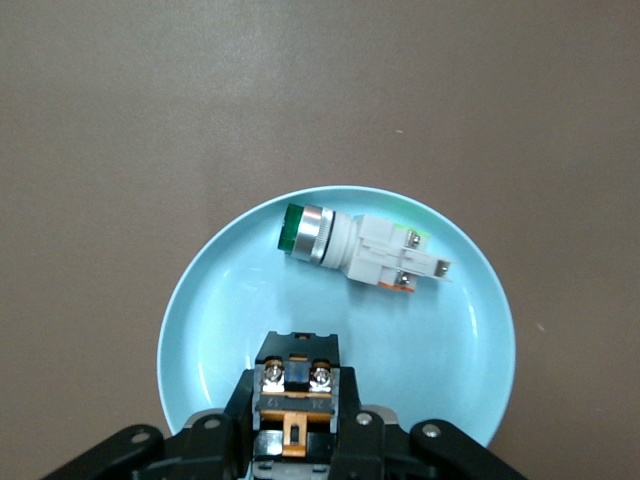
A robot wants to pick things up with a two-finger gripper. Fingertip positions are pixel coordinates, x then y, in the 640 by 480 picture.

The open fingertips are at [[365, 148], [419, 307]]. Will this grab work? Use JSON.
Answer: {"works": true}

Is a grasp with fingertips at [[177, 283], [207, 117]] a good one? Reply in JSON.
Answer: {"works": false, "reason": "finger_hits_object"}

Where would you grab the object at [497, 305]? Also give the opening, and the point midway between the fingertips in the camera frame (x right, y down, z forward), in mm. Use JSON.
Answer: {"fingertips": [[346, 293], [356, 165]], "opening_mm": 66, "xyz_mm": [14, -7, 201]}

